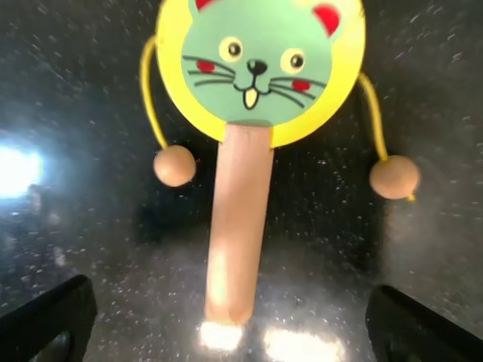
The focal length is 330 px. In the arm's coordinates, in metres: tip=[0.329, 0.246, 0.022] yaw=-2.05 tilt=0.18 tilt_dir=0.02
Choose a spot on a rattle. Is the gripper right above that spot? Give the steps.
Rattle: at (260, 58)
Where the gripper would land: (235, 285)
Gap right in the image ≈ 0.004 m
Gap up in the image ≈ 0.063 m
Image right, in the arm's axes = (cos(yaw), sin(yaw)) = (cos(-2.05), sin(-2.05)) = (-0.461, -0.887)
Image up, in the arm's axes = (-sin(yaw), cos(yaw)) = (0.887, -0.461)
Move = gap right · image right + gap up · image up = 0.004 · (-0.461, -0.887) + 0.063 · (0.887, -0.461) = (0.054, -0.033) m
New position = tip + move = (0.329, 0.246) + (0.054, -0.033) = (0.383, 0.213) m
Distance to move = √(0.054² + (-0.033)²) = 0.063 m
Lined up (within 0.02 m)? 0.063 ≥ 0.02, so no
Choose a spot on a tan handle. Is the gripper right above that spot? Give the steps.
Tan handle: at (244, 160)
Where the gripper would land: (235, 285)
Gap right in the image ≈ 0.002 m
Gap up in the image ≈ 0.040 m
Image right, in the arm's axes = (cos(yaw), sin(yaw)) = (cos(-2.05), sin(-2.05)) = (-0.461, -0.887)
Image up, in the arm's axes = (-sin(yaw), cos(yaw)) = (0.887, -0.461)
Move = gap right · image right + gap up · image up = 0.002 · (-0.461, -0.887) + 0.040 · (0.887, -0.461) = (0.035, -0.020) m
New position = tip + move = (0.329, 0.246) + (0.035, -0.020) = (0.364, 0.226) m
Distance to move = √(0.035² + (-0.020)²) = 0.040 m
Lined up (within 0.02 m)? 0.040 ≥ 0.02, so no
